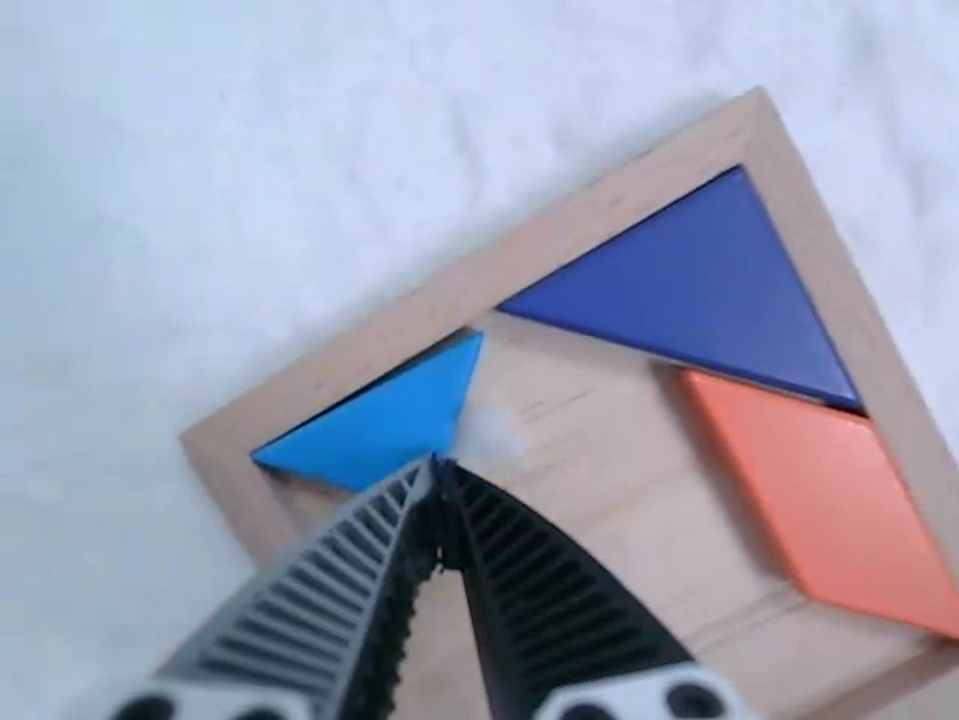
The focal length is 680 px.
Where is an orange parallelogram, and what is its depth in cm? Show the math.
Position in the image: (826, 504)
Edge pixels: (769, 533), (892, 465)
Size in pixels = √((892 - 769)² + (533 - 465)²) = 141 px
Physical size ≈ 2.5 cm
Depth = focal length · physical size / size in pixels = 680 · 2.5 / 141 = 12.1 cm
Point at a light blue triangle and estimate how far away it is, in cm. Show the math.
Position in the image: (384, 423)
Edge pixels: (364, 390), (406, 463)
Size in pixels = √((406 - 364)² + (463 - 390)²) = 84 px
Physical size ≈ 1.5 cm
Depth = focal length · physical size / size in pixels = 680 · 1.5 / 84 = 12.1 cm
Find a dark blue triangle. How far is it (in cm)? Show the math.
Position in the image: (690, 293)
Edge pixels: (679, 360), (733, 168)
Size in pixels = √((733 - 679)² + (360 - 168)²) = 199 px
Physical size ≈ 3.3 cm
Depth = focal length · physical size / size in pixels = 680 · 3.3 / 199 = 11.3 cm
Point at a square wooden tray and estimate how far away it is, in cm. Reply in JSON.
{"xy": [600, 209], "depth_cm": 11.4}
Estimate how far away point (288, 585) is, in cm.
9.3
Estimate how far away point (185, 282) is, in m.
0.126
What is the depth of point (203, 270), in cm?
12.5
